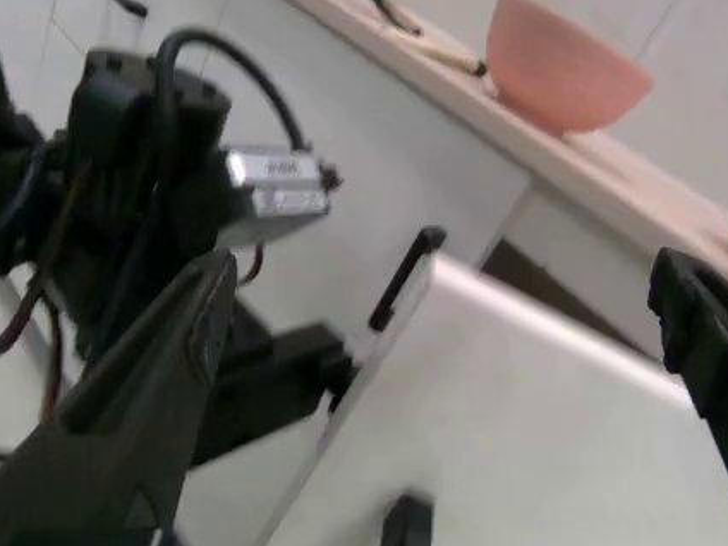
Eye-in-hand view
the point at (500, 182) depth from viewpoint - 39.1 centimetres
farther object (the point at (359, 84) | the point at (254, 21)) - the point at (254, 21)
sensor-to-point at (363, 170) distance - 47.4 centimetres
depth at the point at (299, 291) - 53.7 centimetres
distance camera to the point at (359, 210) - 48.1 centimetres
distance between the point at (363, 170) and the point at (500, 182) - 12.9 centimetres
Euclidean distance the point at (254, 21) to the point at (359, 210) - 22.3 centimetres
